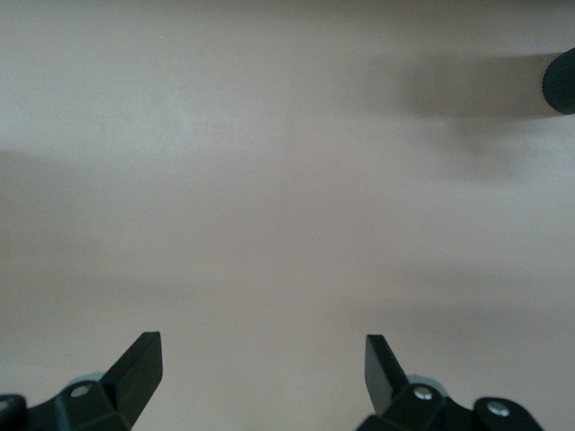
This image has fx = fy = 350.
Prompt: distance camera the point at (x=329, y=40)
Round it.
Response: About 56 cm.

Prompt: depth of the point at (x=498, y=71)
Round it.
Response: About 54 cm.

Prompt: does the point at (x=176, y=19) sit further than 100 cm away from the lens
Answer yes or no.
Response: No.

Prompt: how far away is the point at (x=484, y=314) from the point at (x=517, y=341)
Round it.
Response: About 7 cm.

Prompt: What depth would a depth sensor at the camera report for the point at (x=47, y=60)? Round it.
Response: About 59 cm.

